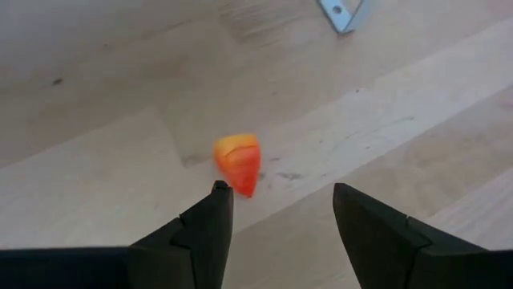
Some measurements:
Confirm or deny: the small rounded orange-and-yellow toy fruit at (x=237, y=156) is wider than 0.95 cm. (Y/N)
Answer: Y
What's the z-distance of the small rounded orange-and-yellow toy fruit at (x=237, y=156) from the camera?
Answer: 135 mm
